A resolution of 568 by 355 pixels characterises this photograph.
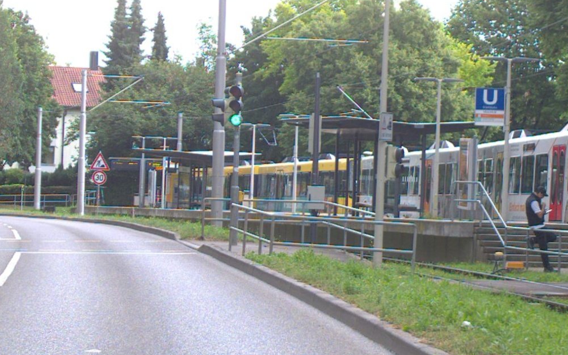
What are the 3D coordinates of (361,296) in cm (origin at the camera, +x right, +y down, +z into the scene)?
(79, 121, 1999)

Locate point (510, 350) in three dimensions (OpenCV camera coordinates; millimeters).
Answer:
(1613, 1227, 13918)

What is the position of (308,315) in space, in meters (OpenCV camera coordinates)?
(0.24, 1.37, 19.51)

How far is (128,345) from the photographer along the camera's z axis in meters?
16.1

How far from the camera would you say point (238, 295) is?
885 inches

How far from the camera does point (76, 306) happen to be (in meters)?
20.4

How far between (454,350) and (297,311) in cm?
560

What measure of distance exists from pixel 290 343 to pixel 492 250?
28.6m

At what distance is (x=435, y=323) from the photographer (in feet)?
52.2

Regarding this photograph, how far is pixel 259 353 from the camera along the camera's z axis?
15.5 meters

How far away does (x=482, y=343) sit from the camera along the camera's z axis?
14.5 metres

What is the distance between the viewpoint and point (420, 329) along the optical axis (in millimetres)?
16113

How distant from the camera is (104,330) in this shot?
17423 mm

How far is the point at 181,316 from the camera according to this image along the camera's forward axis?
62.5ft
